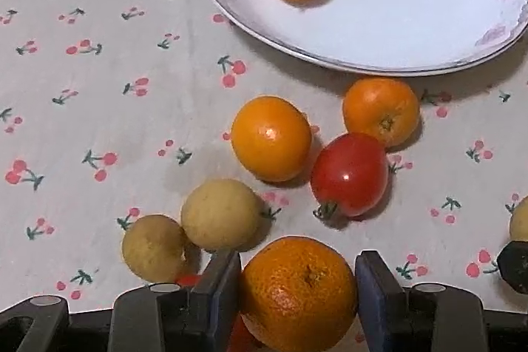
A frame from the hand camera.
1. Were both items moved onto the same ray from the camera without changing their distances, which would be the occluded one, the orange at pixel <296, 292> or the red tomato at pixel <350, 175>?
the red tomato
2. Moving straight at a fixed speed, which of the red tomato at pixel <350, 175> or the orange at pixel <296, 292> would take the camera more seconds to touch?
the red tomato
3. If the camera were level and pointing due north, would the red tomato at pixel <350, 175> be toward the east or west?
east
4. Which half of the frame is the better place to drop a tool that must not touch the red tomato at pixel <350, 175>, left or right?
left
